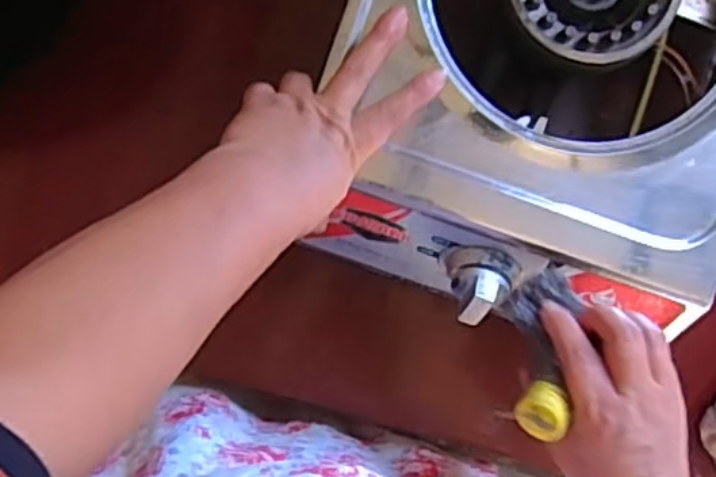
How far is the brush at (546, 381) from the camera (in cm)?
50.3
